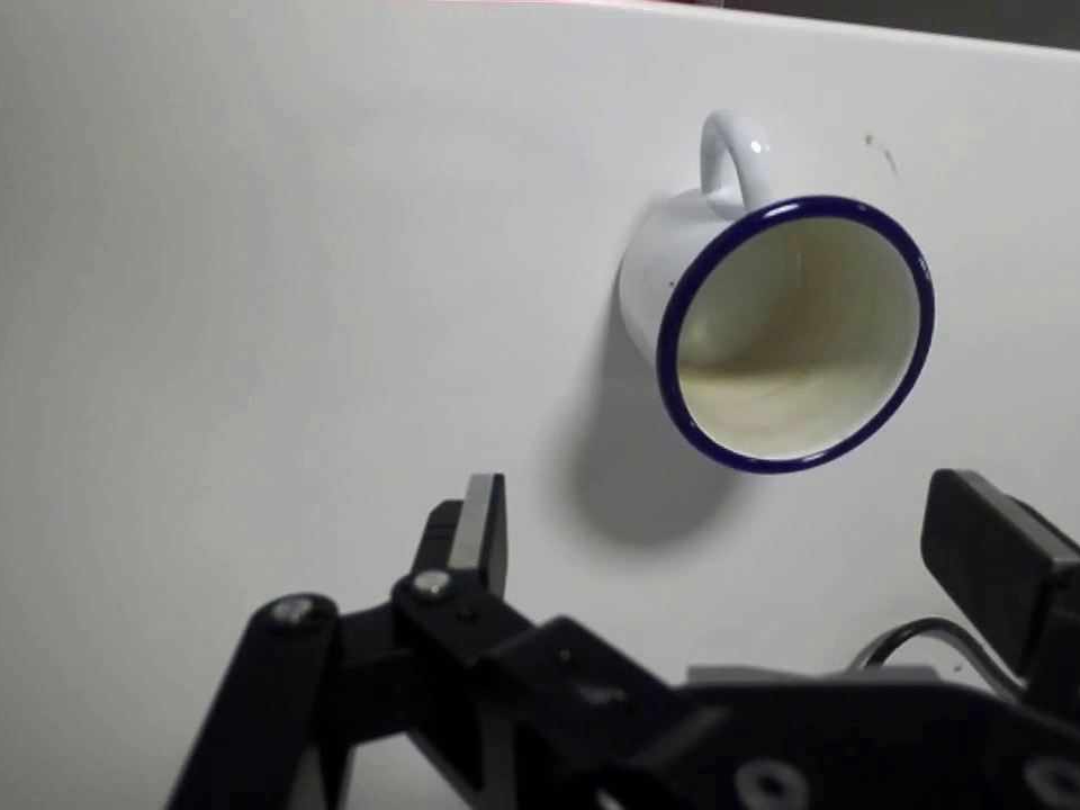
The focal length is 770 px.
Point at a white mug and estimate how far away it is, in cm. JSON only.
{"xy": [774, 288], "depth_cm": 30.9}
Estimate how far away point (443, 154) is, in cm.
27.8
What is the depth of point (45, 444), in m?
0.29
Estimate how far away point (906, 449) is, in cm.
36.6
